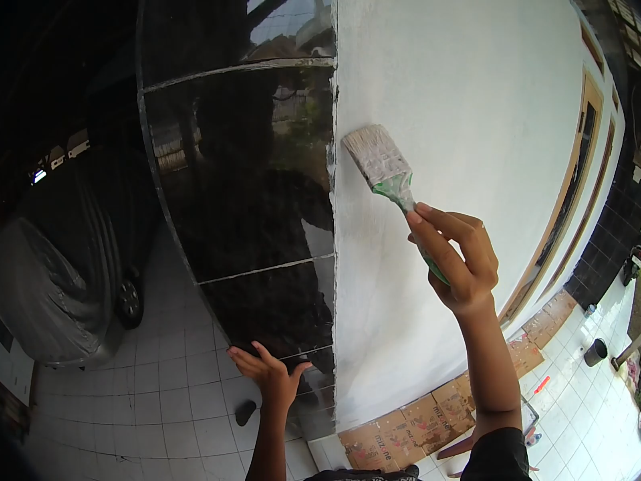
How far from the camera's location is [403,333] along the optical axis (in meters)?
0.579

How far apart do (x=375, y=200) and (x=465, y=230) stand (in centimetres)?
15.1

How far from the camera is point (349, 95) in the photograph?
0.231 m

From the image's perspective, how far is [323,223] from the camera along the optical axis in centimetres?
31.5

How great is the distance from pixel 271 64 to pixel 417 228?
211 millimetres

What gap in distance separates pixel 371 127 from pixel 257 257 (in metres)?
0.210

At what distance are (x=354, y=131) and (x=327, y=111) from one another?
3.8cm

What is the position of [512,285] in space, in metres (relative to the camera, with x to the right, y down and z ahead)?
(0.770, 0.179, 0.757)

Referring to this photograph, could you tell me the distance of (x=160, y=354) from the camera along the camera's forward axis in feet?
5.652

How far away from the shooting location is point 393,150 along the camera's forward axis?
0.777 ft

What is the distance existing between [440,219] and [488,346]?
0.641 feet

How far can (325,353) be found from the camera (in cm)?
50.7

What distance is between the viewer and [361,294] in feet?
1.394

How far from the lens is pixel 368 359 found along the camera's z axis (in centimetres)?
60.9

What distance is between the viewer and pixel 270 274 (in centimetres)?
33.6

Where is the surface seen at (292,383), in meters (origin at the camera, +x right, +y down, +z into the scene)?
(-0.063, 0.298, 0.453)

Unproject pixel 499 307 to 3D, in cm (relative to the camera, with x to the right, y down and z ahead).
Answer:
(76.1, 28.6, 82.3)

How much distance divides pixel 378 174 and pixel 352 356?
1.579 ft
